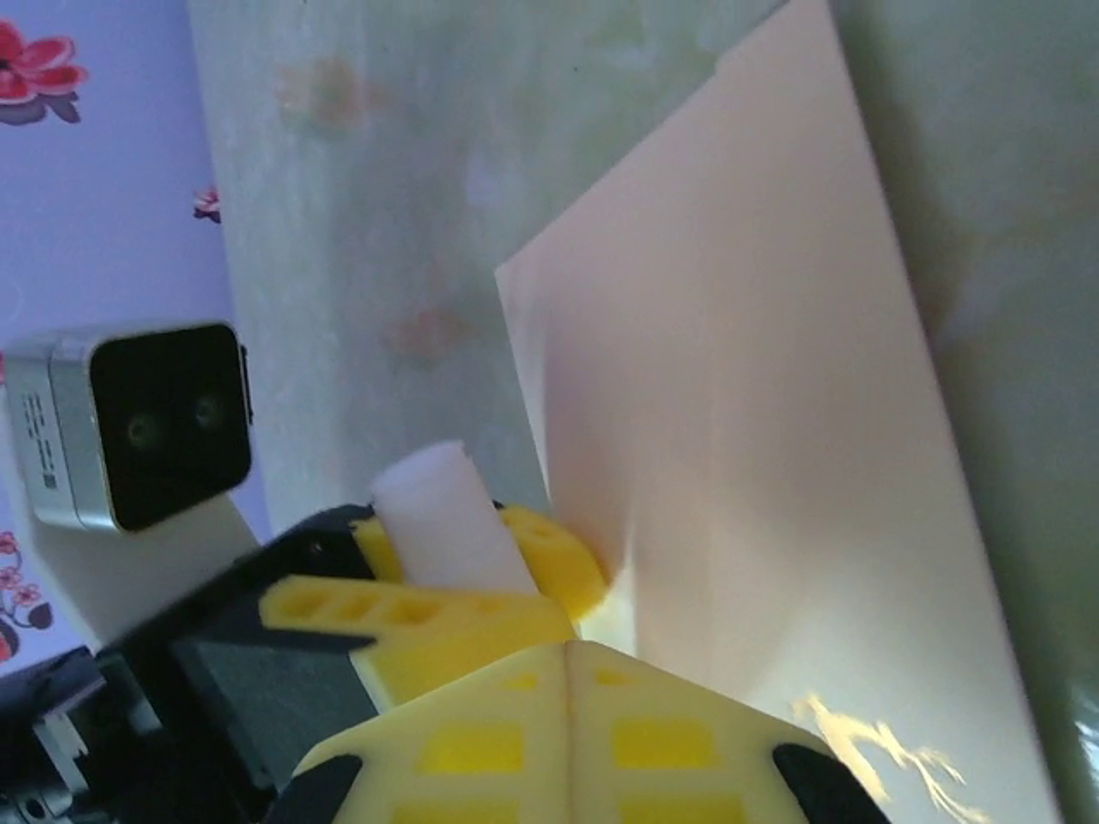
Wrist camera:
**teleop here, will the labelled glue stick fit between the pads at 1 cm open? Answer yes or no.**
no

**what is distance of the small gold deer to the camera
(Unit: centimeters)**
10.7

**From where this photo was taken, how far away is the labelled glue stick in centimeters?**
13.5

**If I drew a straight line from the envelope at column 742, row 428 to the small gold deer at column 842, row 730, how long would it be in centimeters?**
5.1

